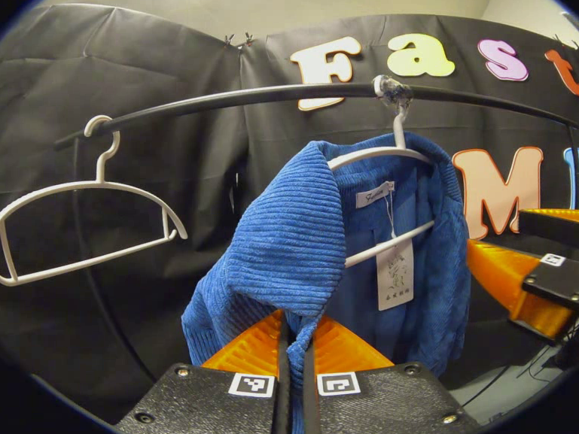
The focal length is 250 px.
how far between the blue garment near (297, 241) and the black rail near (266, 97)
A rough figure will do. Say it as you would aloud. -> seventeen centimetres
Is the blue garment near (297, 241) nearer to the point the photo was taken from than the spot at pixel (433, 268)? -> yes
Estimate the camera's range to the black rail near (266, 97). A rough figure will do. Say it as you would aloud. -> twenty-one centimetres
